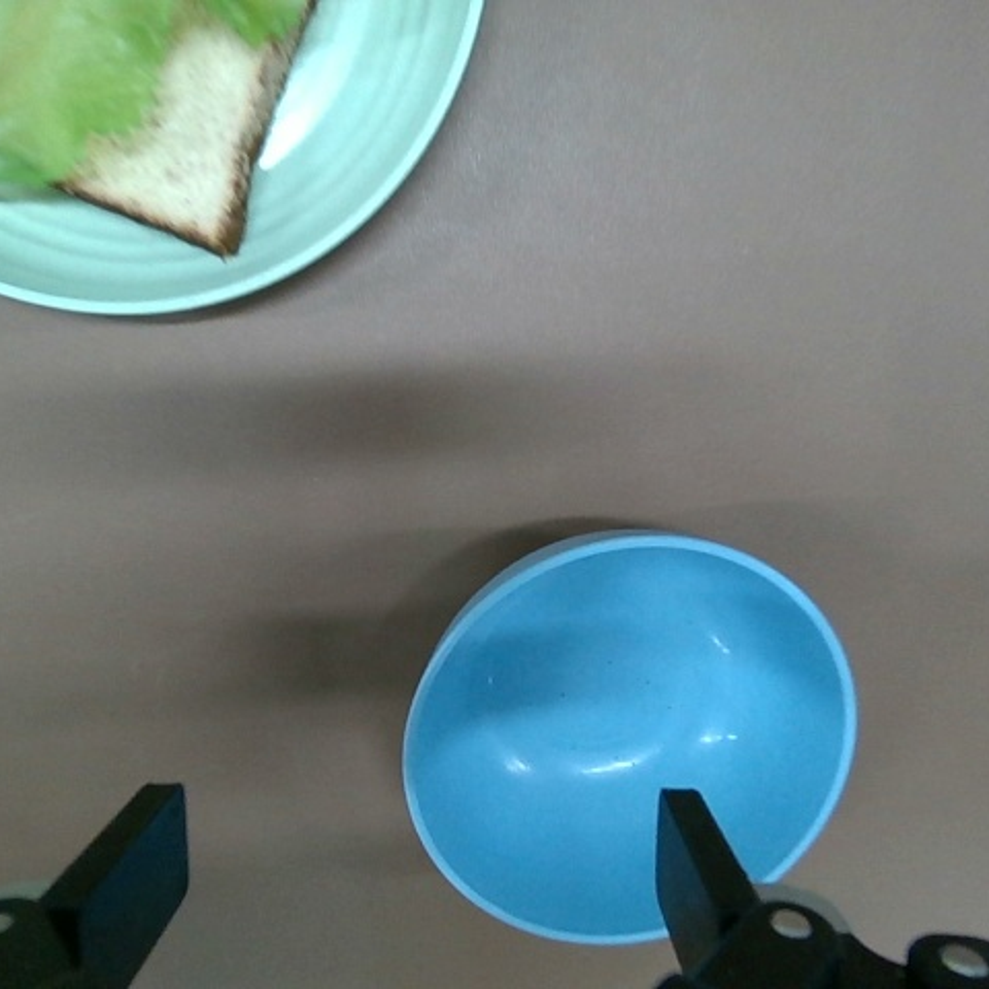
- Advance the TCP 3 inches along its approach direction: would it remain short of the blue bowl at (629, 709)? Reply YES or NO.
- YES
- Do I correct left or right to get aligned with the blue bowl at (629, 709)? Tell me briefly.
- To reach the blue bowl at (629, 709), the hand has to go right.
